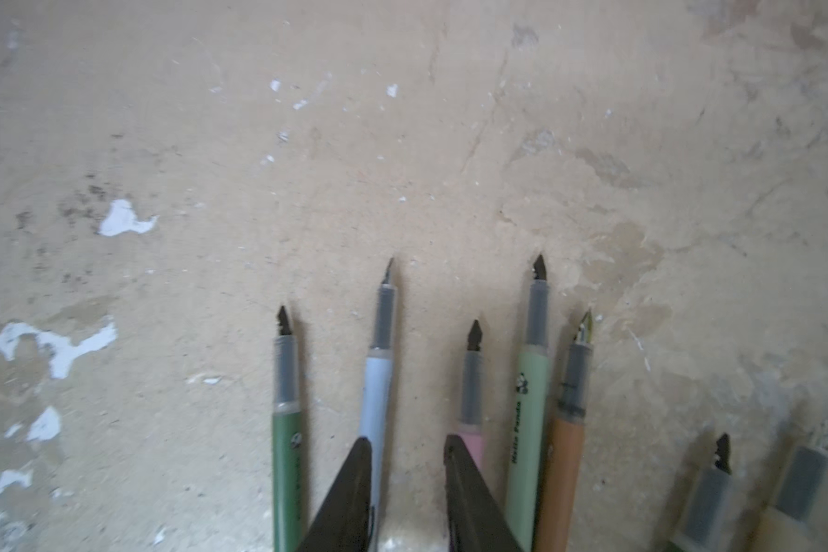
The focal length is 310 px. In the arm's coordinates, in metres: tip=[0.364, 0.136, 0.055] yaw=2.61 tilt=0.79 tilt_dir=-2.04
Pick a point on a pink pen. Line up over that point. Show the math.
Pink pen: pixel (476, 437)
Where the gripper would land: (407, 437)
Gap right in the image ~ 0.029 m
Gap up in the image ~ 0.001 m
Image right, in the arm's axes = (cos(yaw), sin(yaw)) = (cos(2.61), sin(2.61)) = (-0.862, 0.507)
Image up, in the arm's axes = (-sin(yaw), cos(yaw)) = (-0.507, -0.862)
Move = gap right * image right + gap up * image up = 0.029 * (-0.862, 0.507) + 0.001 * (-0.507, -0.862) = (-0.026, 0.014) m
New position = tip + move = (0.364, 0.136) + (-0.026, 0.014) = (0.338, 0.150) m
Distance to move = sqrt((-0.026)**2 + 0.014**2) = 0.030 m
Lined up already (within 0.02 m)? 0.030 >= 0.02, so no
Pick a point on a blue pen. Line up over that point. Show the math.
Blue pen: pixel (377, 401)
Where the gripper would land: (407, 437)
Gap right in the image ~ -0.012 m
Gap up in the image ~ 0.014 m
Image right, in the arm's axes = (cos(yaw), sin(yaw)) = (cos(2.61), sin(2.61)) = (-0.862, 0.507)
Image up, in the arm's axes = (-sin(yaw), cos(yaw)) = (-0.507, -0.862)
Move = gap right * image right + gap up * image up = -0.012 * (-0.862, 0.507) + 0.014 * (-0.507, -0.862) = (0.003, -0.018) m
New position = tip + move = (0.364, 0.136) + (0.003, -0.018) = (0.367, 0.118) m
Distance to move = sqrt(0.003**2 + (-0.018)**2) = 0.018 m
Lined up already (within 0.02 m)? 0.018 < 0.02, so yes
